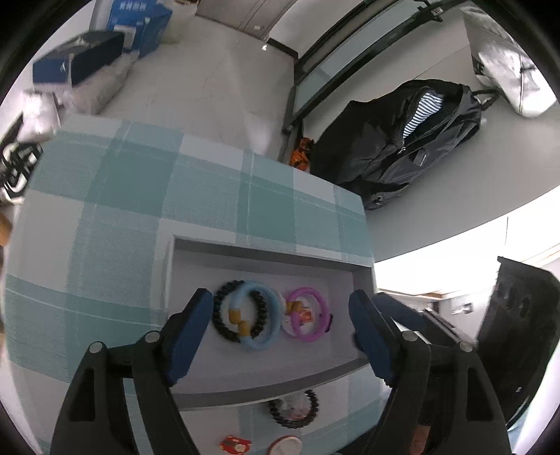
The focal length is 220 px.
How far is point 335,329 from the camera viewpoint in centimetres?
21.9

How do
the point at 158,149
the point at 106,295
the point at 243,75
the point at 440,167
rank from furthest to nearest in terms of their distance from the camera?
the point at 243,75 → the point at 440,167 → the point at 158,149 → the point at 106,295

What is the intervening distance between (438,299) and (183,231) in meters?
1.91

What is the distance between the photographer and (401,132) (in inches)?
11.83

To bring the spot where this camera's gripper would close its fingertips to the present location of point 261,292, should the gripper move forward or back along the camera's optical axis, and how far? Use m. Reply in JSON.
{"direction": "forward", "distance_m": 0.054}

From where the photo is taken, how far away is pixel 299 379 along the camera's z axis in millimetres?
146

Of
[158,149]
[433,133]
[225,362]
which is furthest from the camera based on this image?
[433,133]

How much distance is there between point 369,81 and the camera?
0.59 m

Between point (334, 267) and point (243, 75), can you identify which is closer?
point (334, 267)

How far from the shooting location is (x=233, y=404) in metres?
0.09

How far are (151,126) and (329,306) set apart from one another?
0.28 metres

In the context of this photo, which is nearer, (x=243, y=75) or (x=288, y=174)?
(x=288, y=174)

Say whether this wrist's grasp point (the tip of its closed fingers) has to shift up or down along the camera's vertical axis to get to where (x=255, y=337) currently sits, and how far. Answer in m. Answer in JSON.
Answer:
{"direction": "down", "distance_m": 0.051}

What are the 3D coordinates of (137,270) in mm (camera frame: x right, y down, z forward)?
(-110, 24, 139)

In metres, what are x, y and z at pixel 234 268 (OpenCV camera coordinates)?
(-0.038, 0.025, 0.178)

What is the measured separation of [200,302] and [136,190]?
12.6 centimetres

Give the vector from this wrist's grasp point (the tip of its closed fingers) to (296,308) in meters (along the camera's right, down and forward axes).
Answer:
(0.015, 0.029, 0.058)

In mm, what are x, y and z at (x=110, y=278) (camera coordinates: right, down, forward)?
(-128, 30, 124)

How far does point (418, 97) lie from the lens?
0.781 feet

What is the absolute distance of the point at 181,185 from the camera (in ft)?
0.59

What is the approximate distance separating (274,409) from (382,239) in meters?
0.46

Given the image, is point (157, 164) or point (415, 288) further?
point (415, 288)

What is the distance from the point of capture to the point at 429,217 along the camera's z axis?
1.296 feet

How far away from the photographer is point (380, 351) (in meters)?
0.07

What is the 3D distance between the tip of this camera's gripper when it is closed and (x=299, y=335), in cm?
7.9

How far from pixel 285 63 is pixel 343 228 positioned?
1925 mm

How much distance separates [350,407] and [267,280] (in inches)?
8.20
